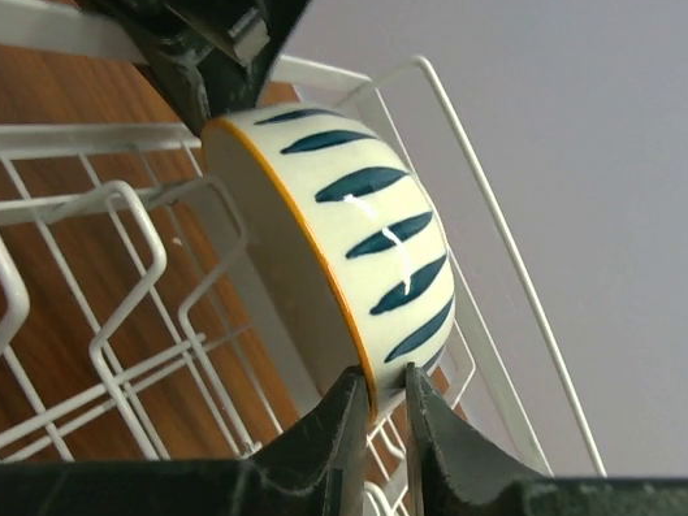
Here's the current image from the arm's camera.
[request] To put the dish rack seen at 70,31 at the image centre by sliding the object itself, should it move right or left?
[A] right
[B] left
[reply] [A] right
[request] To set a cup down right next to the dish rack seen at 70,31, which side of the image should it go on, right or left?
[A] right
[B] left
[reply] [B] left
